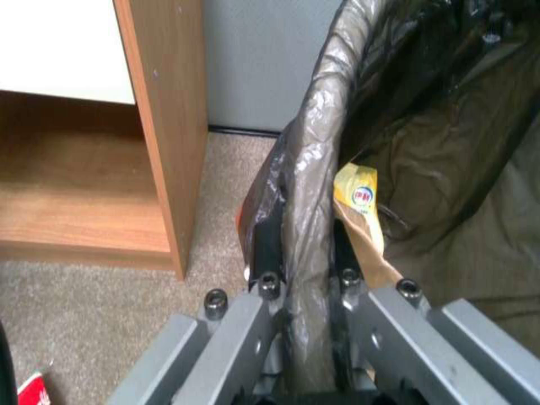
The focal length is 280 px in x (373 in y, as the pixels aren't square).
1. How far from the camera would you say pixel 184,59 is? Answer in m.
The range from the camera to pixel 184,59 is 0.350 m.
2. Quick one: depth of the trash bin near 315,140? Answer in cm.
From where the picture was taken, the trash bin near 315,140 is about 10.8 cm away.
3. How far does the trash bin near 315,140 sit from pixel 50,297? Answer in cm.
distance from pixel 50,297 to the trash bin near 315,140 is roughly 45.7 cm
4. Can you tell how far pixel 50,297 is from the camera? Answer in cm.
In camera coordinates, pixel 50,297 has a depth of 39.5 cm.
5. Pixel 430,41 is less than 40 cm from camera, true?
Yes.
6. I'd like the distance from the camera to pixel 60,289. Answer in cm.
The range from the camera to pixel 60,289 is 40.4 cm.
